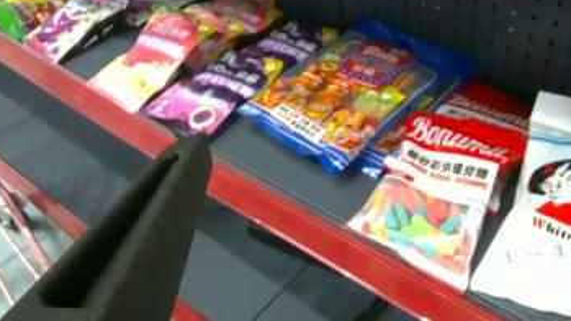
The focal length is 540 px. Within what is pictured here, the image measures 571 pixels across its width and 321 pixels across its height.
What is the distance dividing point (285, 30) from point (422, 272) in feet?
1.459

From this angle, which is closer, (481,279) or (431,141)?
(481,279)

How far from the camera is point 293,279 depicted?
3.216 ft

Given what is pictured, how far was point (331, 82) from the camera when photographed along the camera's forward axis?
644 millimetres

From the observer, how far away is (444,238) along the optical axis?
475mm

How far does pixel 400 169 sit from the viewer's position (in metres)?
0.529

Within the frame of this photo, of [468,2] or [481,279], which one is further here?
[468,2]

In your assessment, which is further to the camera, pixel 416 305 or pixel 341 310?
pixel 341 310

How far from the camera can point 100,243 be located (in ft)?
0.316

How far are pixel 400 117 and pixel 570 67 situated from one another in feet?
0.670

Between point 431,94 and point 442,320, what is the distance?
0.905ft

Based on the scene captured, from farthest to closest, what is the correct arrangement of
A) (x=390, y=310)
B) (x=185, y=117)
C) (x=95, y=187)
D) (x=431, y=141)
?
(x=95, y=187) → (x=390, y=310) → (x=185, y=117) → (x=431, y=141)

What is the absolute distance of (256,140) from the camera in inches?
24.90

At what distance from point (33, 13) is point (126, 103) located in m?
0.307

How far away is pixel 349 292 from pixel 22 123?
3.102 ft

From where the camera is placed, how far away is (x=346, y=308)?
3.013ft

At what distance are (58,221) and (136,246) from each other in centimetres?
125.1

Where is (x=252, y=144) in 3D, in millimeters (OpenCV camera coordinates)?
(-33, -16, 627)

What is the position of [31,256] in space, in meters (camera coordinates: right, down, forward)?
(-0.535, 0.209, 1.264)

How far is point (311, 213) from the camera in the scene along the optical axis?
1.801 feet

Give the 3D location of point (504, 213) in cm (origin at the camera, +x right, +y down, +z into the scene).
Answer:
(20.9, 5.1, 48.4)

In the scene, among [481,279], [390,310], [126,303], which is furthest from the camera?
[390,310]

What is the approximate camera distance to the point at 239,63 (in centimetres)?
74.6
